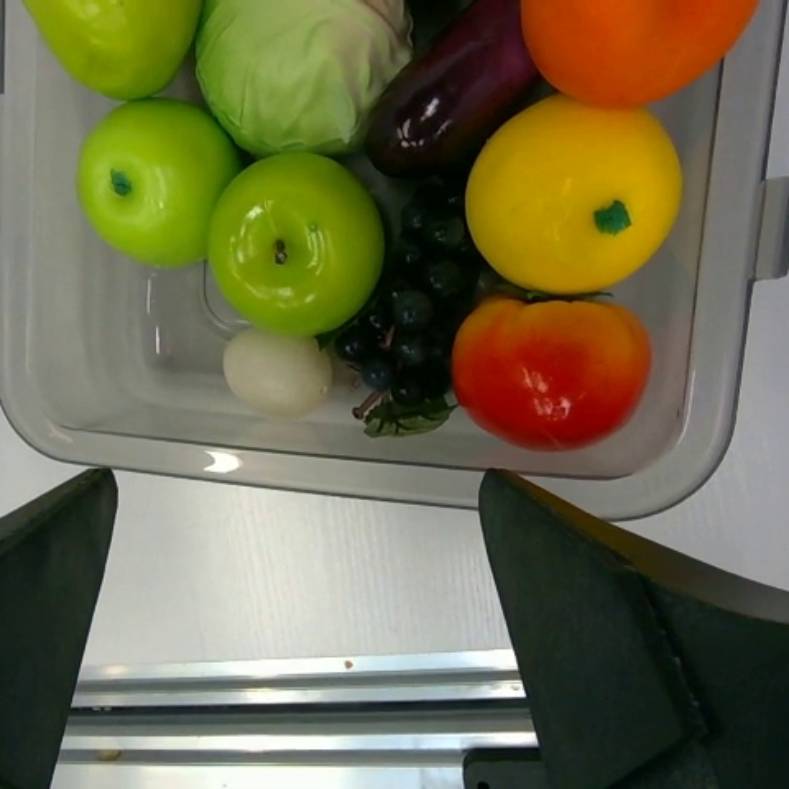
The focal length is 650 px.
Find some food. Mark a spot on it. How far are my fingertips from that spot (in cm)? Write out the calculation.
Where the fingertips would meet: at (294, 485), depth ≈ 14.9 cm
Food: at (158, 163), depth ≈ 28.4 cm
Ahead = object depth - fingertip depth = 28.4 - 14.9 = 13.5 cm
Right of the fingertips ≈ -6.2 cm
Down from the fingertips ≈ -12.5 cm
Straight-line distance = sqrt(ahead^2 + right^2 + down^2) = sqrt(13.5^2 + (-6.2)^2 + (-12.5)^2) = 19.4 cm
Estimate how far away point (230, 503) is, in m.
0.370
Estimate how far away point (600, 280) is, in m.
0.247
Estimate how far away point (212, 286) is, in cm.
36.1
